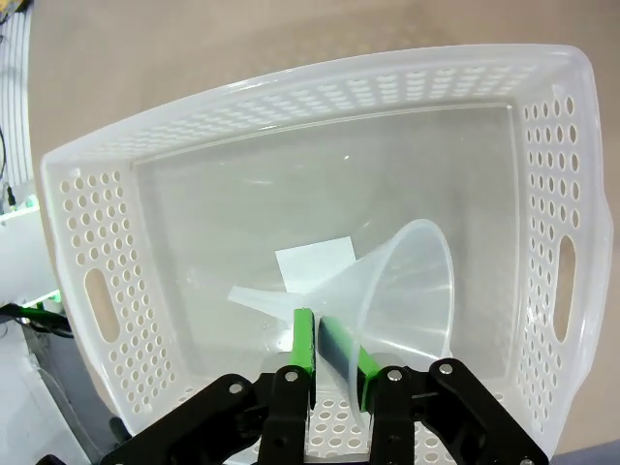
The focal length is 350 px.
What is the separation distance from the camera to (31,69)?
252mm

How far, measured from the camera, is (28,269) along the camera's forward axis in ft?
1.263

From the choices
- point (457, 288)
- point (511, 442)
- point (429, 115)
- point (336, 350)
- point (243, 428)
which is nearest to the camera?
point (511, 442)

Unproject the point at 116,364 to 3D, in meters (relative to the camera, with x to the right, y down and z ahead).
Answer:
(-0.137, 0.089, 0.209)

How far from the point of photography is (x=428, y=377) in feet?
0.347

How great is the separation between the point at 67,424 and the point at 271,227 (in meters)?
2.624

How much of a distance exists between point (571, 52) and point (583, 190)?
56 mm

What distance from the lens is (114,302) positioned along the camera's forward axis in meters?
0.216

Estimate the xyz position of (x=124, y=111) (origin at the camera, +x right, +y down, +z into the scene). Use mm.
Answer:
(-145, -97, 233)

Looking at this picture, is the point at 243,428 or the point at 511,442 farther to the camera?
the point at 243,428

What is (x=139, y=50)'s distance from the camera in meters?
0.217

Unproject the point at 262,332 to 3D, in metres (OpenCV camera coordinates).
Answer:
(-0.036, 0.069, 0.248)

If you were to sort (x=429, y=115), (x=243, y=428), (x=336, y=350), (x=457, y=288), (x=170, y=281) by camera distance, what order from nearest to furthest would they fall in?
(x=243, y=428)
(x=336, y=350)
(x=429, y=115)
(x=457, y=288)
(x=170, y=281)

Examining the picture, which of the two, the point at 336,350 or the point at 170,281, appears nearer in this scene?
the point at 336,350

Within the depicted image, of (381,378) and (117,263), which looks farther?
(117,263)

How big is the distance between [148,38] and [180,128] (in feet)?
0.381

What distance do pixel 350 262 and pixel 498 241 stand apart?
0.308 ft

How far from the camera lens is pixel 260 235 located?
9.02 inches

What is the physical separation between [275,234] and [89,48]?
233 mm

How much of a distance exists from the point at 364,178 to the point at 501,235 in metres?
0.091

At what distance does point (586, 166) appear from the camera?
0.109m

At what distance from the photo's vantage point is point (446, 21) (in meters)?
0.167

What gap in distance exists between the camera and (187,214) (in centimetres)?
23.9
